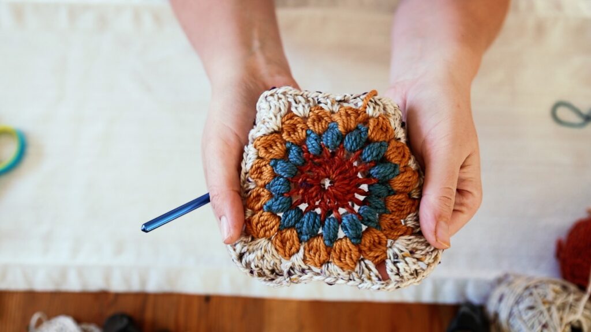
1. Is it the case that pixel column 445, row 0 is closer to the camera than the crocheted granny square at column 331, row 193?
no
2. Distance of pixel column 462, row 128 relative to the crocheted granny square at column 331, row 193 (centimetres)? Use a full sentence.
distance from the crocheted granny square at column 331, row 193 to pixel column 462, row 128 is roughly 10.4 centimetres
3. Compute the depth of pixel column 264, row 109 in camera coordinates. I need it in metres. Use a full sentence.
The camera is separated from pixel column 264, row 109 by 0.413 metres.
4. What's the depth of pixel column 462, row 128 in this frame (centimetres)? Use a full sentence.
The camera is separated from pixel column 462, row 128 by 43.0 centimetres.
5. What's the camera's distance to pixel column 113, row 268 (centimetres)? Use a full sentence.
In camera coordinates, pixel column 113, row 268 has a depth of 60.2 centimetres.
